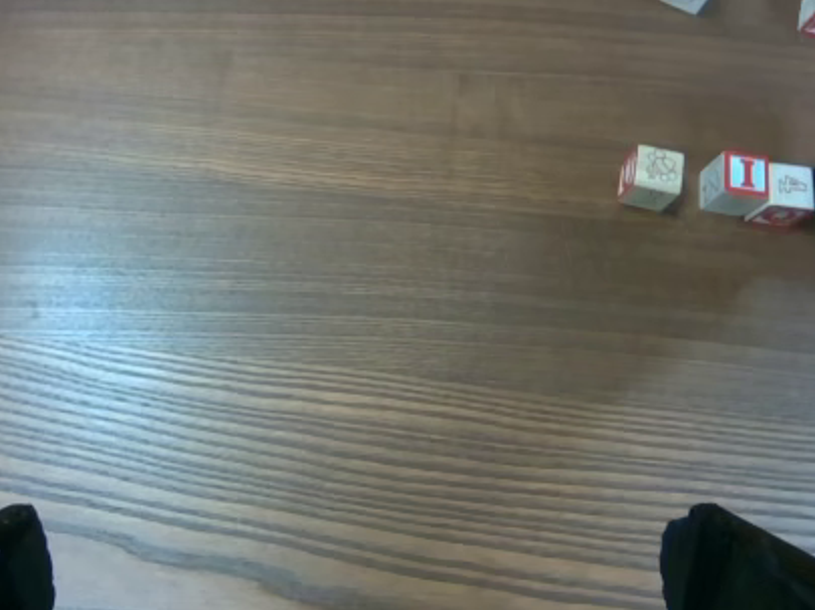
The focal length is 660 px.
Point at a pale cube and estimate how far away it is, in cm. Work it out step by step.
Pixel: (650, 188)
Edge pixels: (646, 208), (658, 147)
Span in pixels = √((658 − 646)² + (208 − 147)²) = 62 px
Physical span ≈ 3.9 cm
Distance from the camera = focal length × physical span ÷ span in pixels = 660 × 3.9 ÷ 62 = 41.5 cm
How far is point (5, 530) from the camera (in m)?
0.085
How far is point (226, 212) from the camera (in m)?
0.431
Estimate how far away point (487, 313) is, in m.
0.417
